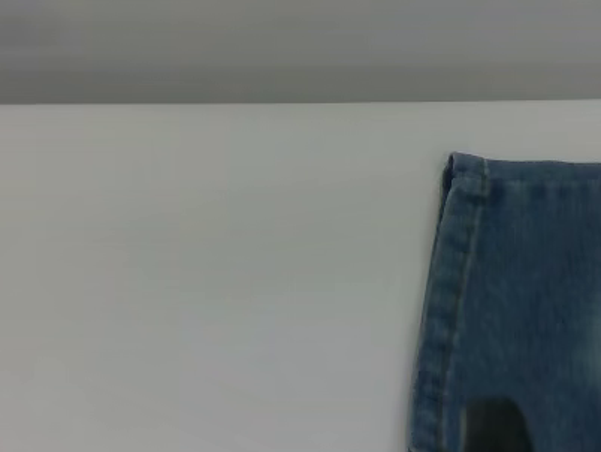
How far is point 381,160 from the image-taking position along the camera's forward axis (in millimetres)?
503

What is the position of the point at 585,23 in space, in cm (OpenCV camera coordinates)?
(17.1, -12.2, 54.6)

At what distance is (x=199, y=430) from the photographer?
0.429 metres

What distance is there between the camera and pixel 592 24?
54.7cm

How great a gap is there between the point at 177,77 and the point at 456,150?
0.192 m

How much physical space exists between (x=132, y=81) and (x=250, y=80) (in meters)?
0.074

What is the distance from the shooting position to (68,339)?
0.455m

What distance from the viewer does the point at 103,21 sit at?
1.810 feet

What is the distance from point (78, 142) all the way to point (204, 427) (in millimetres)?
178

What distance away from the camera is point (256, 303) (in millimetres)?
461

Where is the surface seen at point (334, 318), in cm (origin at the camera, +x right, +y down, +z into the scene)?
(1.7, 4.6, 45.5)

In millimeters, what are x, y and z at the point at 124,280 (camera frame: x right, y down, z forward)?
(-88, 28, 470)

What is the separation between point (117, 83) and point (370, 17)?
168 mm

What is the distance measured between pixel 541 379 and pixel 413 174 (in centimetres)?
13.4

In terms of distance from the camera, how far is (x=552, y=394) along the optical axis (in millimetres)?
426

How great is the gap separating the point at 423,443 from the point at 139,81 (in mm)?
306

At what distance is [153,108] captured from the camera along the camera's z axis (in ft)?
1.719

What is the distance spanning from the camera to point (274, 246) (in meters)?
0.477
